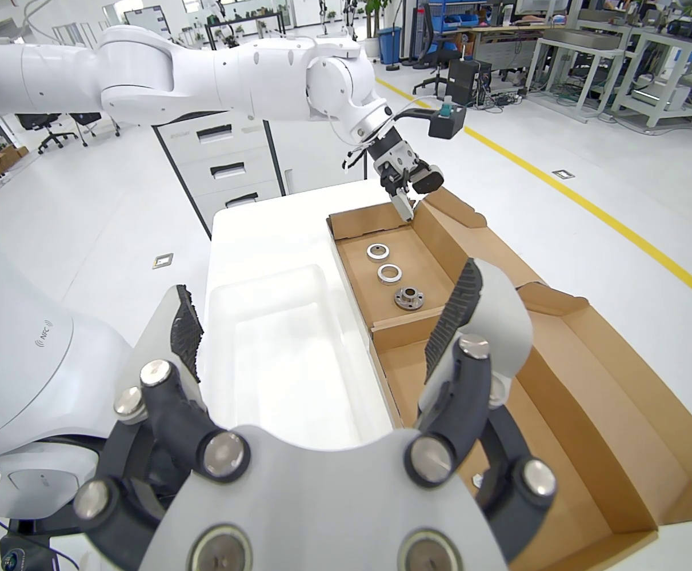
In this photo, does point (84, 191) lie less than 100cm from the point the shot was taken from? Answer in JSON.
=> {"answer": false}
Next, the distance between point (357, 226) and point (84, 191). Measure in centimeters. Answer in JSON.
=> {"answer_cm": 329.4}
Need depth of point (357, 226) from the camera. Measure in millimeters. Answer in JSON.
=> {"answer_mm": 662}
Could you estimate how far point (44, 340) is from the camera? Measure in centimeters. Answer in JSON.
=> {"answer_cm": 32.4}
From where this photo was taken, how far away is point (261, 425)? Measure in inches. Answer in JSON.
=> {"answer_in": 16.2}
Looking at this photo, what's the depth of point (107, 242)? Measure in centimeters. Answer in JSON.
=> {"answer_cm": 188.8}
